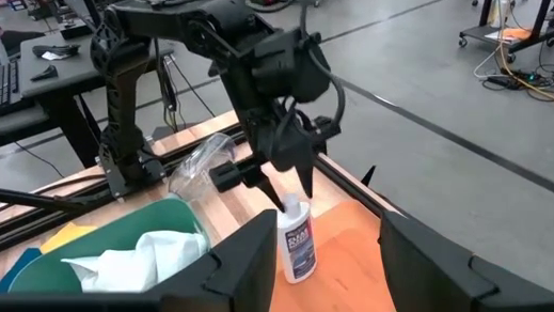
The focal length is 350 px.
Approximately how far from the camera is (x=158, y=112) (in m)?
3.094

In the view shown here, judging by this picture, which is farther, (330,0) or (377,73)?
(330,0)

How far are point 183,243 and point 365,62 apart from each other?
10.333 ft

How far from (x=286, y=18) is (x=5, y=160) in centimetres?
359.9

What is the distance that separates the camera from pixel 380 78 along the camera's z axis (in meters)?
3.064

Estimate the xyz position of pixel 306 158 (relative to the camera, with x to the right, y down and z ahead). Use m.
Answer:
(0.040, 0.004, 0.453)

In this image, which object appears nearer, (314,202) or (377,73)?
(314,202)

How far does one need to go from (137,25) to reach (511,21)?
3897 millimetres

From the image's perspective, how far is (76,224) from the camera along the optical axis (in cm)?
77.8

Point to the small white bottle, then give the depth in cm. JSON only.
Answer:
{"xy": [297, 242], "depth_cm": 51.9}

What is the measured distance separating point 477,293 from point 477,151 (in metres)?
2.413

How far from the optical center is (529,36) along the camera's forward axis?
293.6 cm

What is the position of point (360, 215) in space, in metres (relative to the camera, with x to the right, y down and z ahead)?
(0.169, 0.120, 0.687)

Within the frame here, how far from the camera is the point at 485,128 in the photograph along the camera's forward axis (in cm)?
230.3

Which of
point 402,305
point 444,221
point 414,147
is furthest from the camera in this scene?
point 414,147

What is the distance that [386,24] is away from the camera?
13.427 ft

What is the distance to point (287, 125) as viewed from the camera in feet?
1.350

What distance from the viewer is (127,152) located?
30.69 inches
